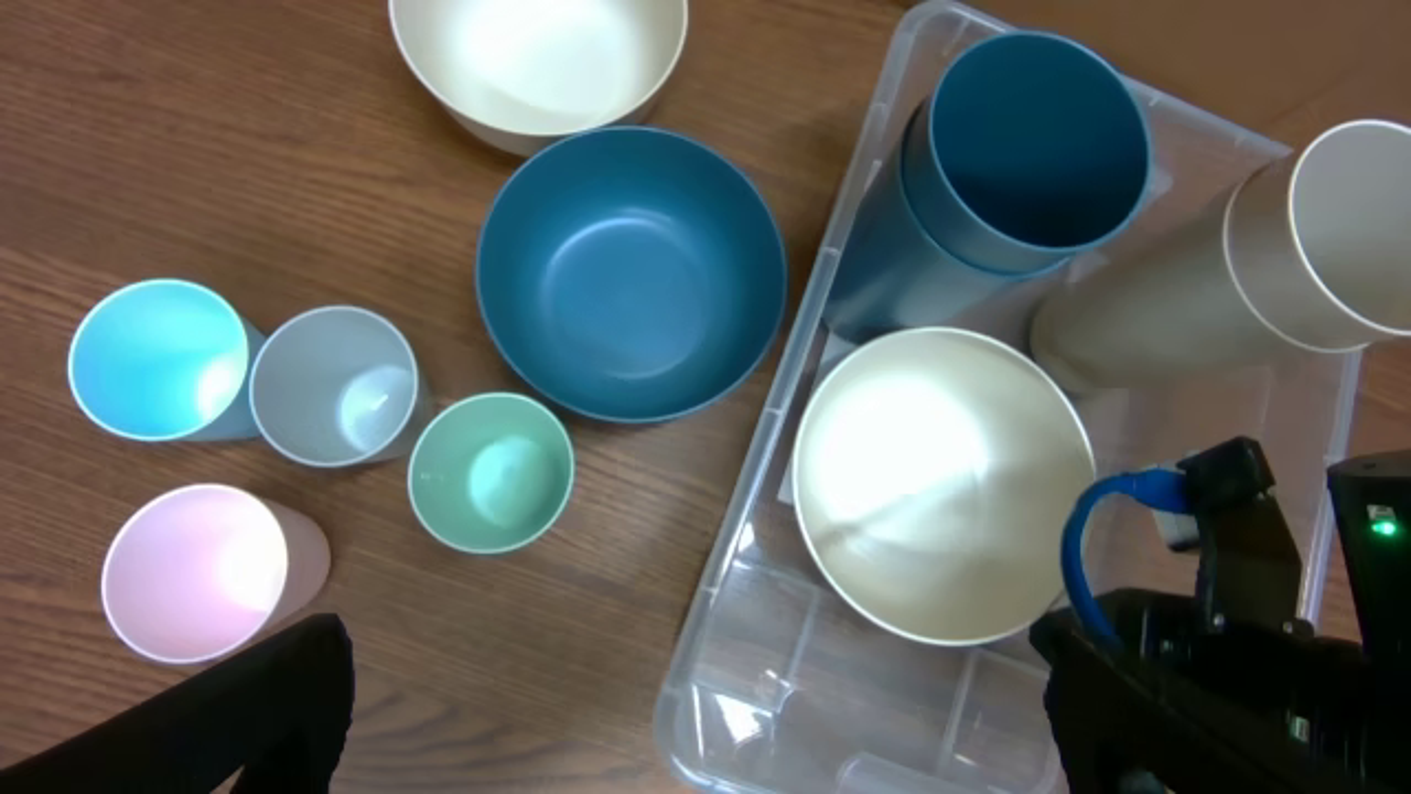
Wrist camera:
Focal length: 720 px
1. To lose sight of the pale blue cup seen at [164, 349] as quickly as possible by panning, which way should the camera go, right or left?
right
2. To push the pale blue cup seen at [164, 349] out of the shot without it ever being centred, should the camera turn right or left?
right
